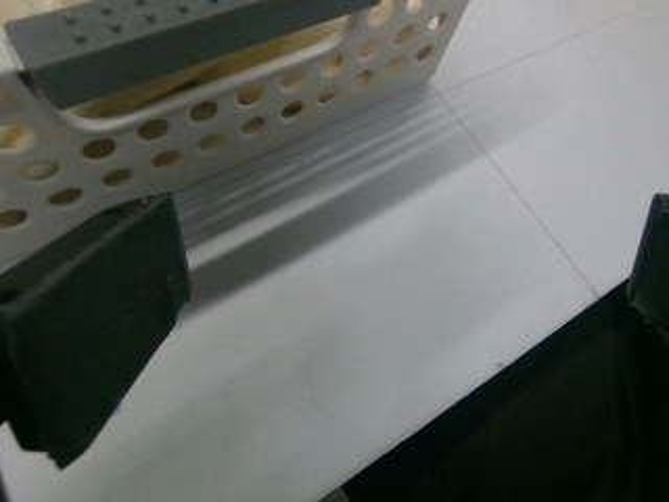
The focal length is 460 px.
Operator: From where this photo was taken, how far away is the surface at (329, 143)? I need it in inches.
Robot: about 7.1 inches
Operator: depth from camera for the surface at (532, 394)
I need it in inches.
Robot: about 7.6 inches
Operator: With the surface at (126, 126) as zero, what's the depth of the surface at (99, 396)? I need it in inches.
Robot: about -2.0 inches
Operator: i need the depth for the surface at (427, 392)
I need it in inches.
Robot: about 5.7 inches
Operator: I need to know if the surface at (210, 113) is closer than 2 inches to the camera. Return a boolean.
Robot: false
